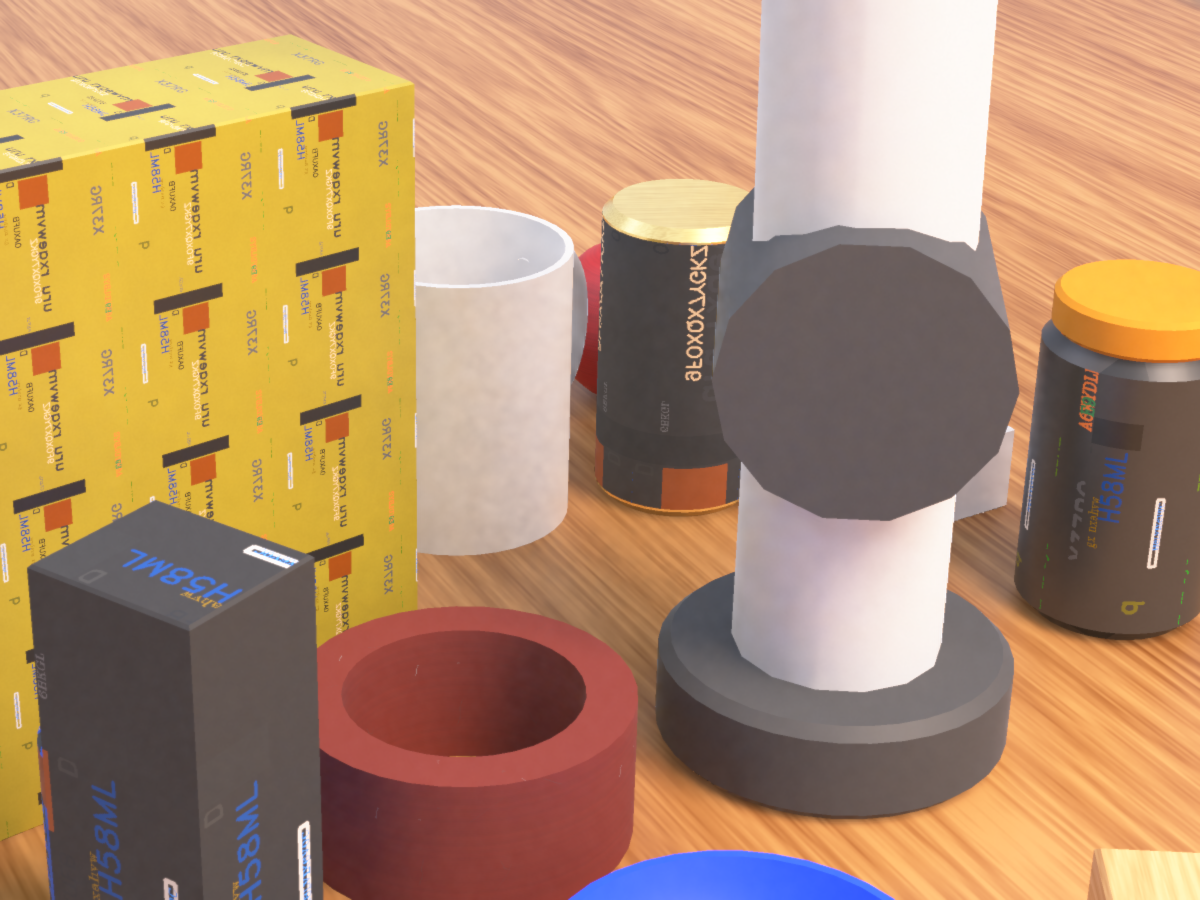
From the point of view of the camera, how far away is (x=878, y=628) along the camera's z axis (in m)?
0.781

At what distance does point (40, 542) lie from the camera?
2.401ft

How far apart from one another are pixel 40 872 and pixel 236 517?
0.125m

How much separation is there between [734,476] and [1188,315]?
0.672ft

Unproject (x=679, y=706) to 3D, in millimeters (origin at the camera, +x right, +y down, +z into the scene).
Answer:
(26, 84, 800)

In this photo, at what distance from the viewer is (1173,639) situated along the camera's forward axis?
0.897 metres

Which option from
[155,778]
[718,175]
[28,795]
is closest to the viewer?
[155,778]

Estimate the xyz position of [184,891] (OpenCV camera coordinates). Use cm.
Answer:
(-9.2, 9.8, 54.1)

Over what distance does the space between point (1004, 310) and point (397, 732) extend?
241 millimetres

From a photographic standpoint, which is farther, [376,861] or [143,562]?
[376,861]

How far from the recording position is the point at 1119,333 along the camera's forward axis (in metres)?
0.844

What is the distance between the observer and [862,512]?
745 mm

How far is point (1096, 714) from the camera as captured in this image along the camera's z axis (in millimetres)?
848

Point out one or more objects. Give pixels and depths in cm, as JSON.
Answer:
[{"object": "jar", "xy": [1115, 454], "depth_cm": 85.9}]

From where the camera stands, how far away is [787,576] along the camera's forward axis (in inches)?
30.67

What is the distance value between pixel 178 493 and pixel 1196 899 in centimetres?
32.9

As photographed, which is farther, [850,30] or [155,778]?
[850,30]

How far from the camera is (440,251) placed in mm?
979
